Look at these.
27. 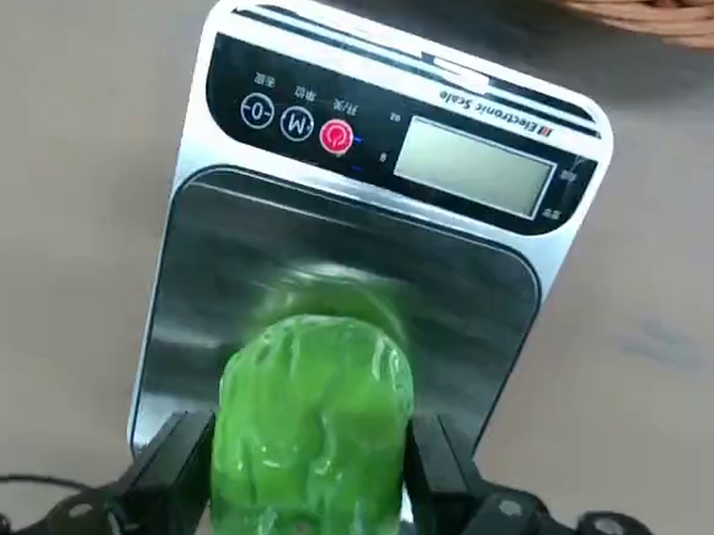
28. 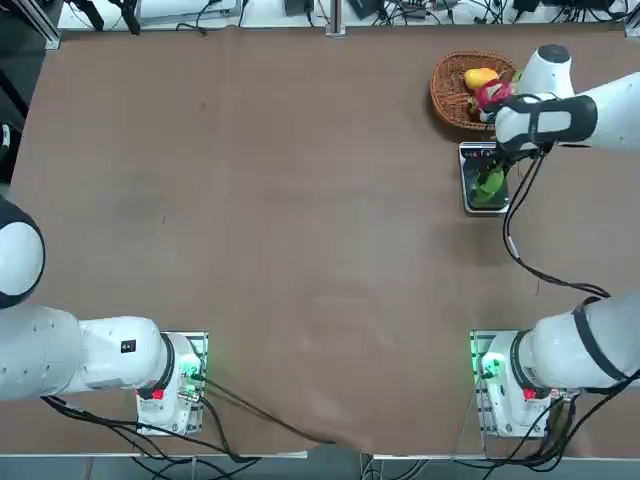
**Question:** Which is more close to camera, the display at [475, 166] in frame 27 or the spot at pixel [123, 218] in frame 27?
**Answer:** the display at [475, 166] in frame 27

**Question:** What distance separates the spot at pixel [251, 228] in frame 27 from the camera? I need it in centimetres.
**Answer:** about 17.3 centimeters

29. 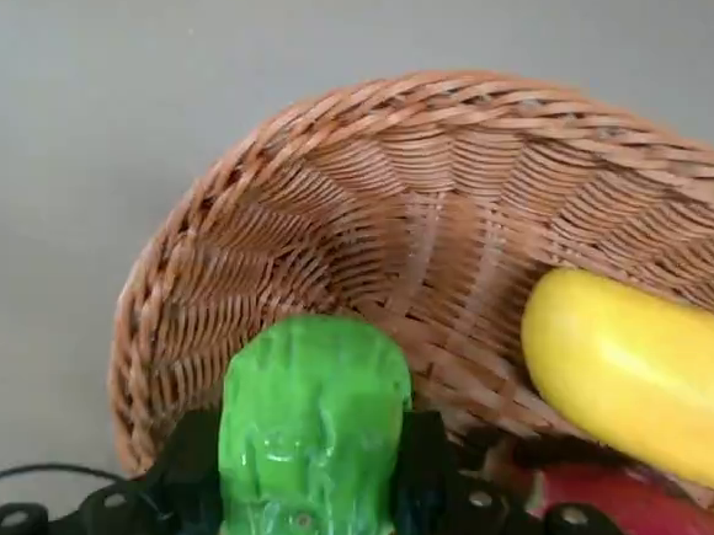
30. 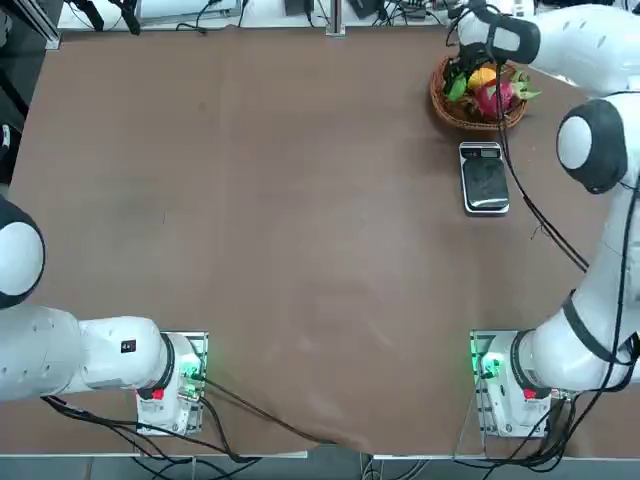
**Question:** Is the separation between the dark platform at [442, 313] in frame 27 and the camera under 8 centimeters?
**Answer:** no

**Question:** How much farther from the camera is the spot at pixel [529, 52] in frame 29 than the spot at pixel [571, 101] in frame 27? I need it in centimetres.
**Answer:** 4.8 centimeters

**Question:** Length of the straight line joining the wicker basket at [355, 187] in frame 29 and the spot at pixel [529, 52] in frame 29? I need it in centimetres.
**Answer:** about 10.1 centimeters

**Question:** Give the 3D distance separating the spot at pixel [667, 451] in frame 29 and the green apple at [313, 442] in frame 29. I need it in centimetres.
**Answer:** about 14.1 centimeters

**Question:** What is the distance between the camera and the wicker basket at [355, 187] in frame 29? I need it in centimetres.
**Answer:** about 19.9 centimeters

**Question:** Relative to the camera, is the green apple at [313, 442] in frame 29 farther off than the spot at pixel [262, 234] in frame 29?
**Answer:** no

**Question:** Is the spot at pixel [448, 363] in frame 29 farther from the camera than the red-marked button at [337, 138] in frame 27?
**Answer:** yes

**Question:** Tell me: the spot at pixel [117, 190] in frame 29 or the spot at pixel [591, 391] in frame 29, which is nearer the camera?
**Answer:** the spot at pixel [591, 391] in frame 29

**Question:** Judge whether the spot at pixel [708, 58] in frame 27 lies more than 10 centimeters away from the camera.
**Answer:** yes

